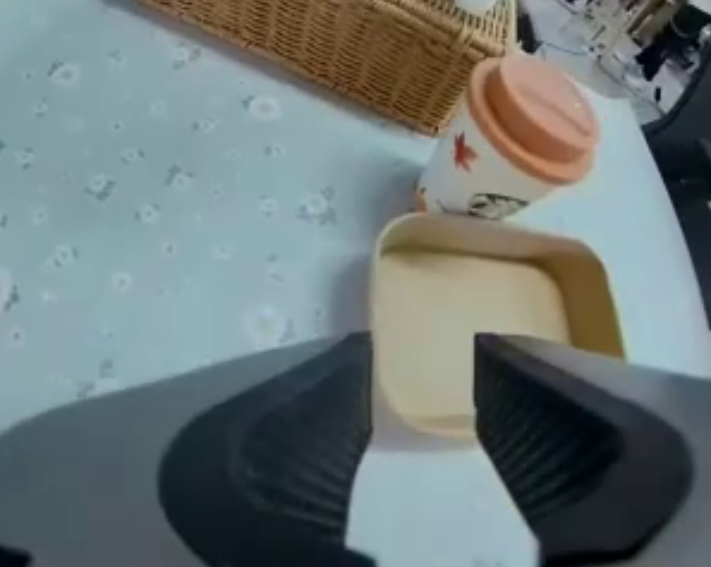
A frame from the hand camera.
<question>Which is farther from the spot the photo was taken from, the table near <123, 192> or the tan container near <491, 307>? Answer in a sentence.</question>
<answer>It's the tan container.</answer>
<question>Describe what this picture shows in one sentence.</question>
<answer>A gripper with two dark, ridged fingers reaches toward an open tan container on a light-blue floral tabletop, with an orange-lidded cup and a wicker basket nearby.</answer>
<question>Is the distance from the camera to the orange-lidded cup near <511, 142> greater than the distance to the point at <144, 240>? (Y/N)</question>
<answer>N</answer>
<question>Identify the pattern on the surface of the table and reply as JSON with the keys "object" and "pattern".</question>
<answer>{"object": "table surface", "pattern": "floral"}</answer>
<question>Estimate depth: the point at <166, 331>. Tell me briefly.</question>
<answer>Looks like 18.9 cm.</answer>
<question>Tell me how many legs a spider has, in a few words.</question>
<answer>Eight legs</answer>
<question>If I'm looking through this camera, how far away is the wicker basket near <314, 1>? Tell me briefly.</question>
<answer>Somewhere near 19.7 cm.</answer>
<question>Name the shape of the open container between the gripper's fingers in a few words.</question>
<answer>Square with rounded corners</answer>
